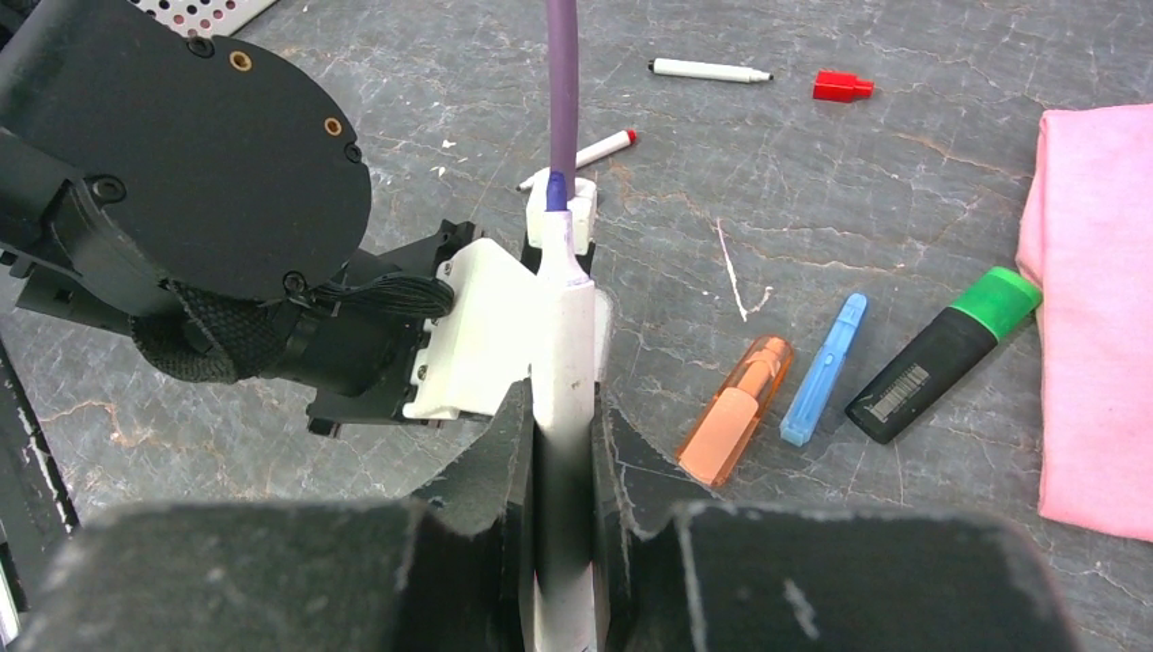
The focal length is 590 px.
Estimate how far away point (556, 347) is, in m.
0.11
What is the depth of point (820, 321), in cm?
31.1
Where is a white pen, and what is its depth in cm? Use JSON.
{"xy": [666, 67], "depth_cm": 40.3}
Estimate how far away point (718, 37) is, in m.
0.41
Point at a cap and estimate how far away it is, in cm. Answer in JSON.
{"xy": [998, 299], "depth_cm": 27.7}
